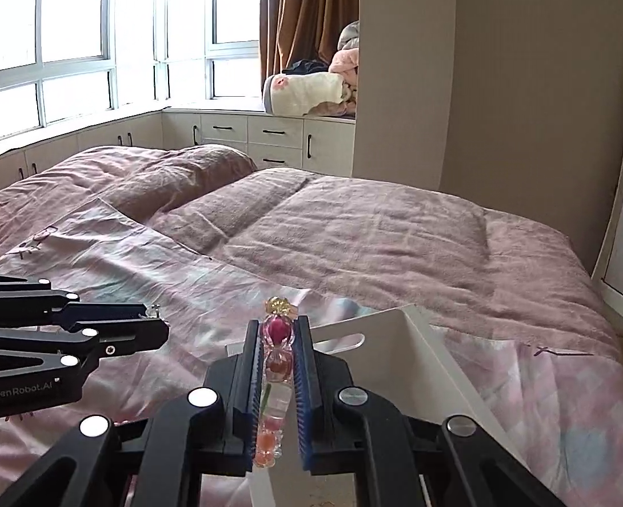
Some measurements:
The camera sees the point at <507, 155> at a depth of 4.1 ft.
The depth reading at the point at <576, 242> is 4.1 ft.
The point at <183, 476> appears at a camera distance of 0.2 ft.
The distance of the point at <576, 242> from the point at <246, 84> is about 7.9 ft.
